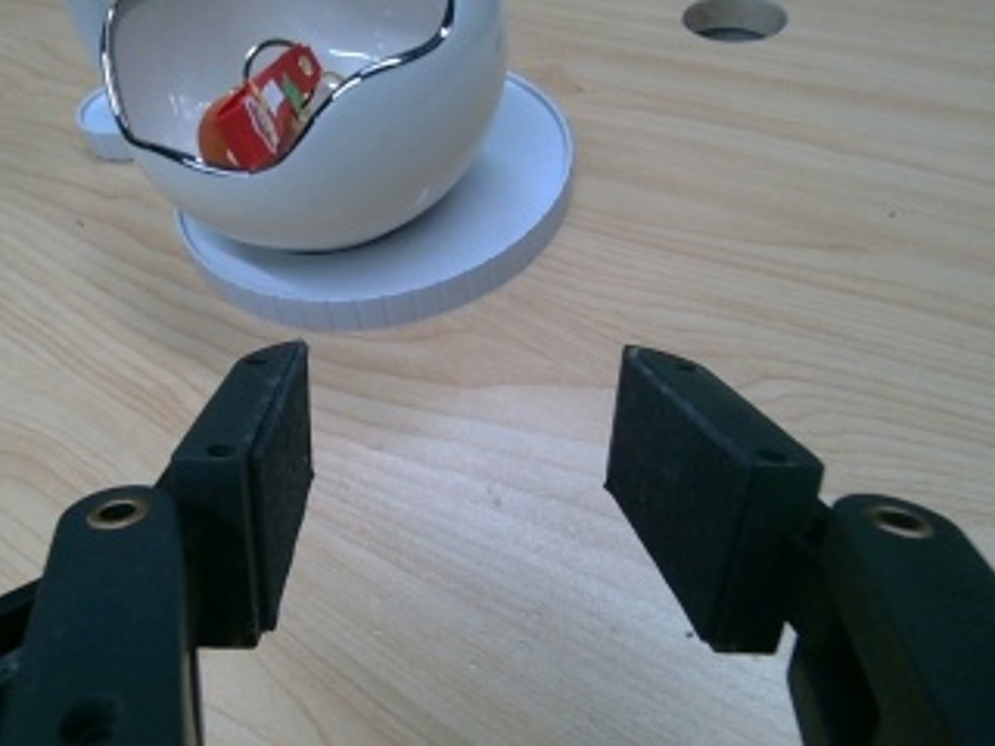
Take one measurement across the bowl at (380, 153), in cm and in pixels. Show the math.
True span ≈ 12.1 cm
Opposite edges: (119, 125), (486, 125)
Span in pixels = 486 - 119 = 367 px
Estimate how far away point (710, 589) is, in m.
0.08
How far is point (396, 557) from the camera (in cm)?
19.3
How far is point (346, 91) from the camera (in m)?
0.18
